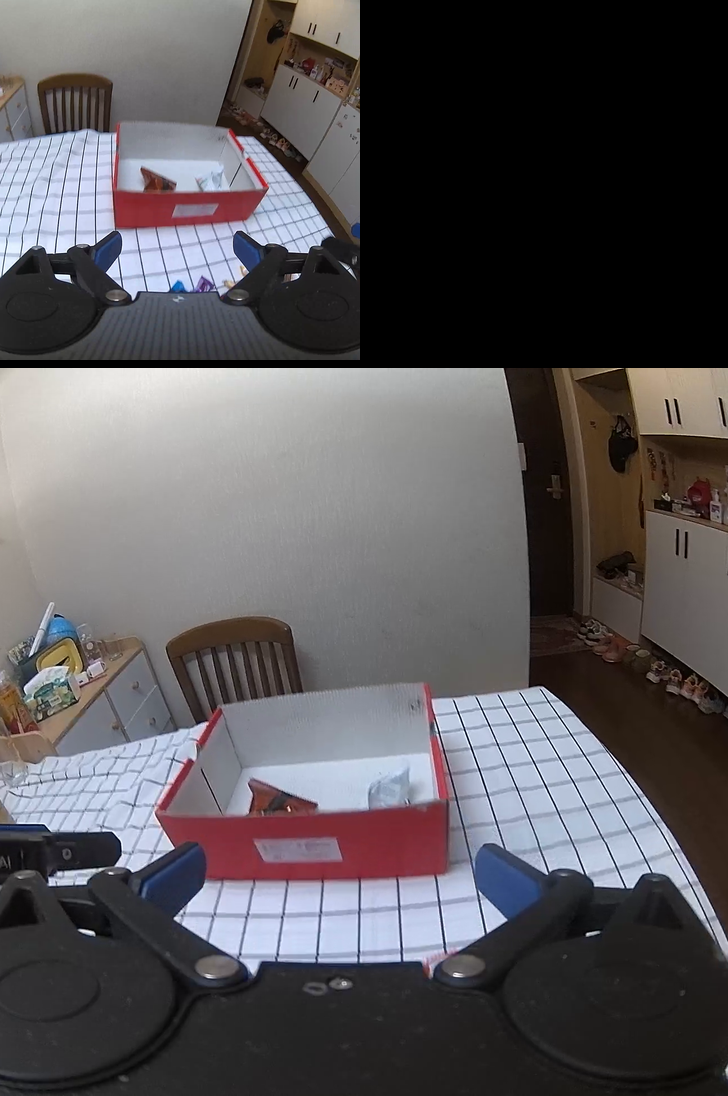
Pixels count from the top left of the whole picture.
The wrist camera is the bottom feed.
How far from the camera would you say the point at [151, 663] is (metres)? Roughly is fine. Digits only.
1.25

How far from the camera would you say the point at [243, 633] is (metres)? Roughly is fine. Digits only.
1.17

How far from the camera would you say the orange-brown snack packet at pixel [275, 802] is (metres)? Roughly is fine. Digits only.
0.44

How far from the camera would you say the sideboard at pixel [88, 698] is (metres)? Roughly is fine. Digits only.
0.89

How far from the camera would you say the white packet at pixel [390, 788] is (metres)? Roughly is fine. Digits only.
0.45

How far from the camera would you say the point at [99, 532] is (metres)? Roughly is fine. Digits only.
0.99

